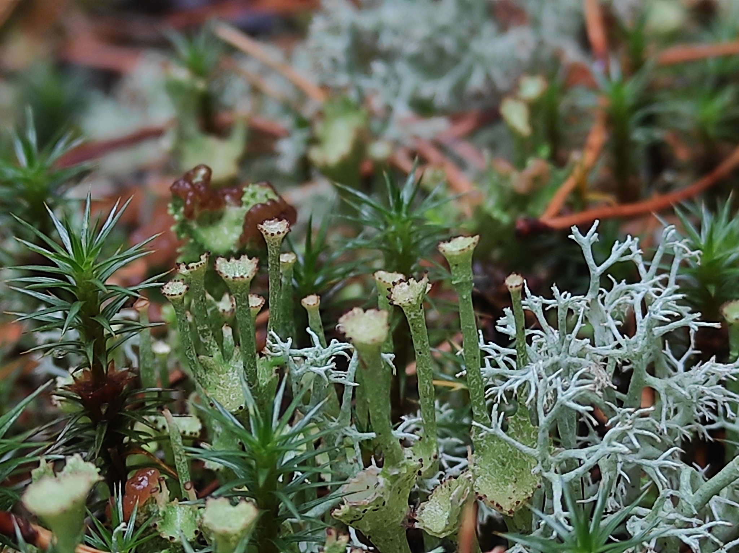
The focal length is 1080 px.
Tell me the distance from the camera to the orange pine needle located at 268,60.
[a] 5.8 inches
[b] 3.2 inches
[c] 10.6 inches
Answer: [a] 5.8 inches
